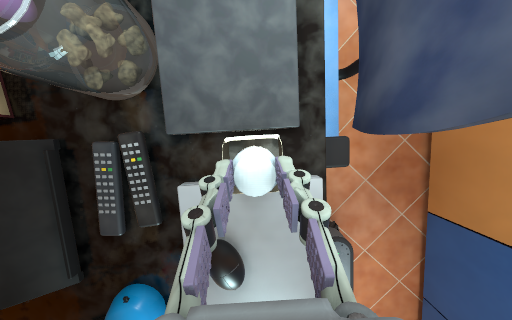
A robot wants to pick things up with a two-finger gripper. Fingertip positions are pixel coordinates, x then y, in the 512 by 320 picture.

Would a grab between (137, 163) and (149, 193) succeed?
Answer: No

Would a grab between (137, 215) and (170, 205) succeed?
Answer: No

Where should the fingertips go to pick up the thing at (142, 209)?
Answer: [[126, 182], [160, 174]]

